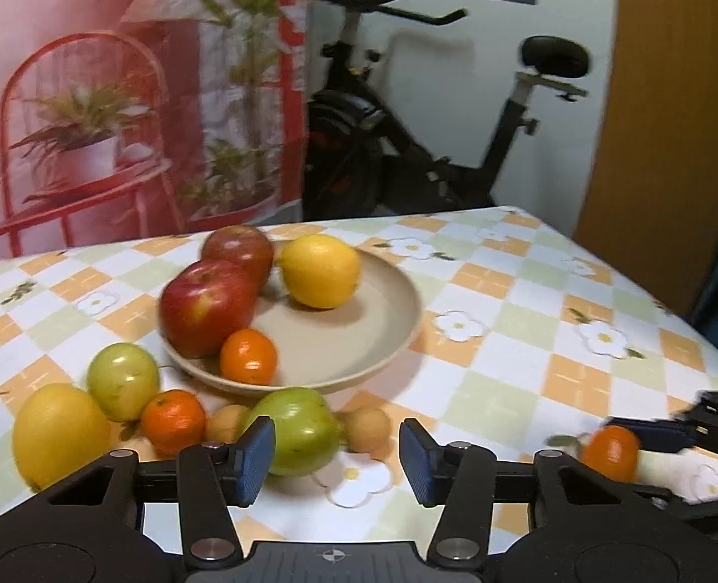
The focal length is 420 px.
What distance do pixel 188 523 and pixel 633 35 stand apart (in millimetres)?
890

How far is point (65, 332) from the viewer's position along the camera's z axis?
285 millimetres

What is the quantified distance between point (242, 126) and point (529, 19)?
977 mm

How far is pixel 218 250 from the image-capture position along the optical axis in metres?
0.298

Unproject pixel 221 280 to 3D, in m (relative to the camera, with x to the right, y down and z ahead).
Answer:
(-0.086, -0.008, 0.251)

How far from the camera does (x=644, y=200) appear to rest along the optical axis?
0.658 m

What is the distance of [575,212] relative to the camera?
127.1 cm

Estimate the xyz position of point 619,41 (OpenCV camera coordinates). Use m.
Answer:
(0.489, -0.477, 0.557)

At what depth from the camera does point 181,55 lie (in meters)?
0.799

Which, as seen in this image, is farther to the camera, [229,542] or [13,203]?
[13,203]

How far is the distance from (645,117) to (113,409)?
87.9 cm

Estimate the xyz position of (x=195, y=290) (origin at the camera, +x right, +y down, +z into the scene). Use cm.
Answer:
(-9.9, -0.2, 24.1)

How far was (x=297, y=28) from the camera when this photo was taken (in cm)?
106.2

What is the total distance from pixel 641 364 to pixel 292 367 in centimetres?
28.6

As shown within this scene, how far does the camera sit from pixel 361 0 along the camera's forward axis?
89.4 cm

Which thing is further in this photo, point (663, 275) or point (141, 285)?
point (663, 275)

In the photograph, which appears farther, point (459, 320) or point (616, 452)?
point (459, 320)

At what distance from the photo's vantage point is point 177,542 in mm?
157

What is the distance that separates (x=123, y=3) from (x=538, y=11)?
117.7 cm

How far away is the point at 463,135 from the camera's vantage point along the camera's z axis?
1359 mm

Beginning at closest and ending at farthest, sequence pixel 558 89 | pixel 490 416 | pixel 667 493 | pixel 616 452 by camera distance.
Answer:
pixel 667 493 < pixel 616 452 < pixel 490 416 < pixel 558 89

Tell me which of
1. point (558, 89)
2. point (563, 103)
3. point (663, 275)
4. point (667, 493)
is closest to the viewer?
point (667, 493)

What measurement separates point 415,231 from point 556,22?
1119 millimetres
